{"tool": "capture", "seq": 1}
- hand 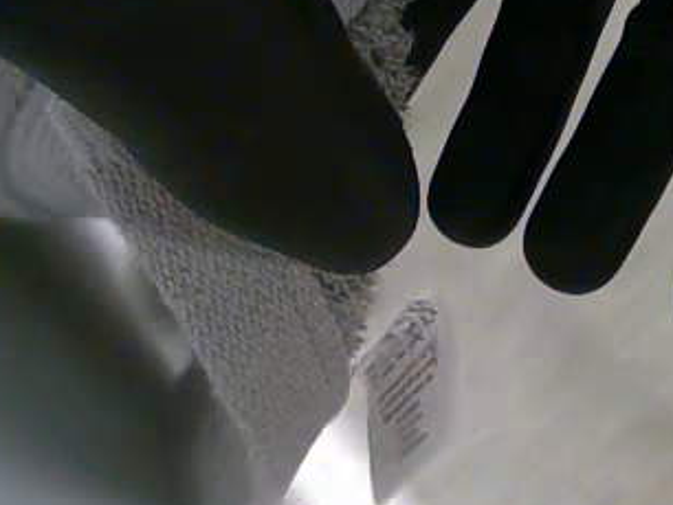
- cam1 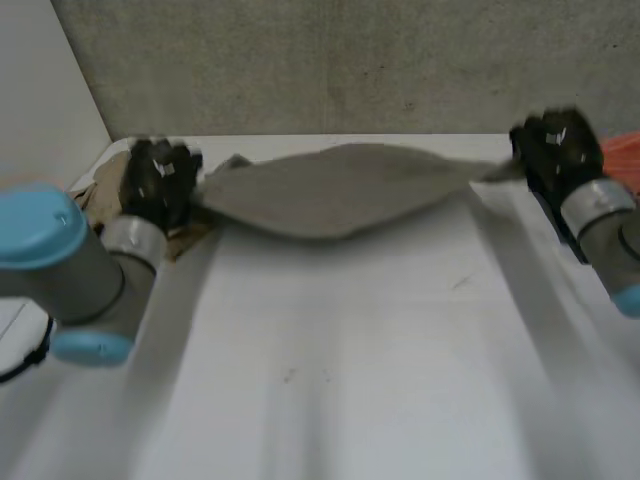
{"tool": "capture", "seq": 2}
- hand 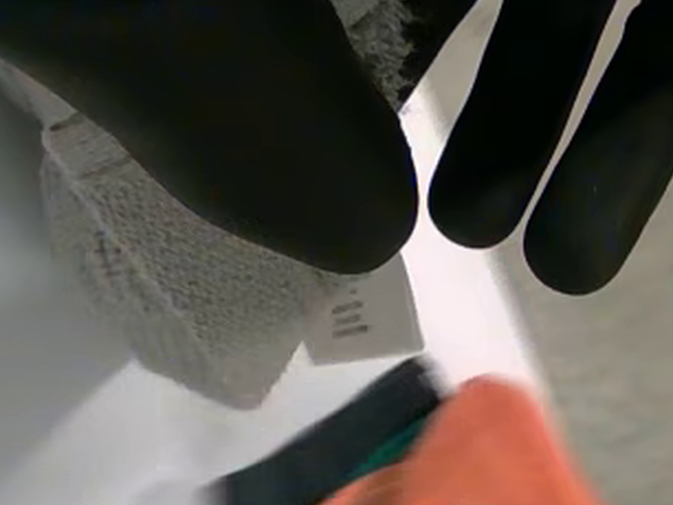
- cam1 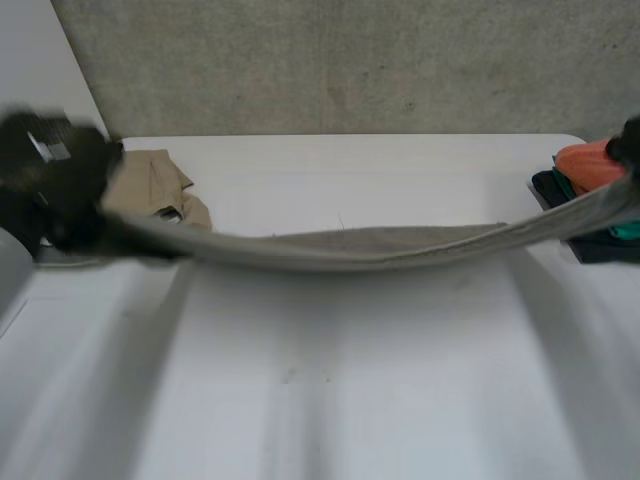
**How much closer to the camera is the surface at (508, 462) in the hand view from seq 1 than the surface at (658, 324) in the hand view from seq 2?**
16.2 cm

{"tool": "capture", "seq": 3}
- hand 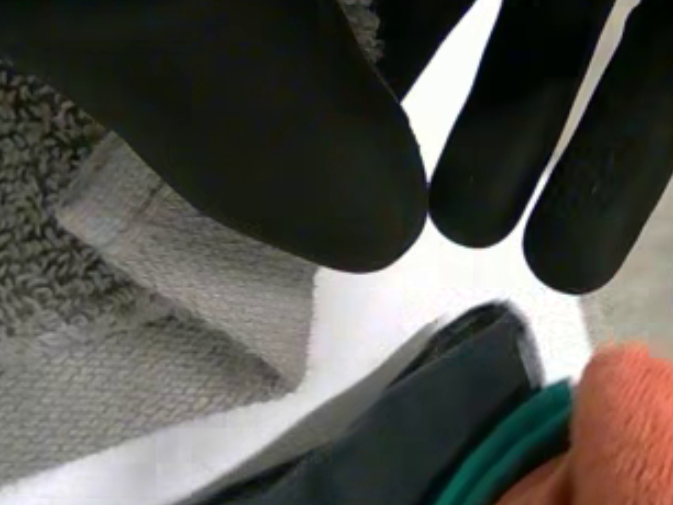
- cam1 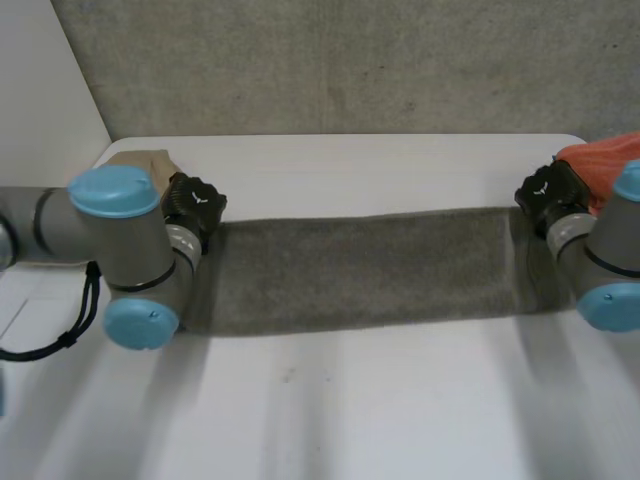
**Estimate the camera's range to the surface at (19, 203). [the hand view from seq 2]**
39.9 cm

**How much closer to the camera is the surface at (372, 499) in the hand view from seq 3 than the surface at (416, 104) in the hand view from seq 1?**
37.7 cm

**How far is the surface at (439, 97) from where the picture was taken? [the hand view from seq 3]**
41.7 cm

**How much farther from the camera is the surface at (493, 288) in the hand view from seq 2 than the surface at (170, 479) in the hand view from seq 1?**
38.0 cm

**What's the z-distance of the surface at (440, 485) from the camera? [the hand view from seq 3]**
22.8 cm

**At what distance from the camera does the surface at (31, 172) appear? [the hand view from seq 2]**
41.1 cm

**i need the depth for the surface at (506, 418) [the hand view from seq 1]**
54.0 cm

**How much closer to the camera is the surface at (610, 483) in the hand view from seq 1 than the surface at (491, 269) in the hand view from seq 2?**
24.8 cm

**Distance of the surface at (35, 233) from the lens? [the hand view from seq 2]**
40.0 cm

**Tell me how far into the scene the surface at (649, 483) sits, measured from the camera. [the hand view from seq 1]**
50.4 cm

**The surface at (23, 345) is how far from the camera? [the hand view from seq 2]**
37.6 cm

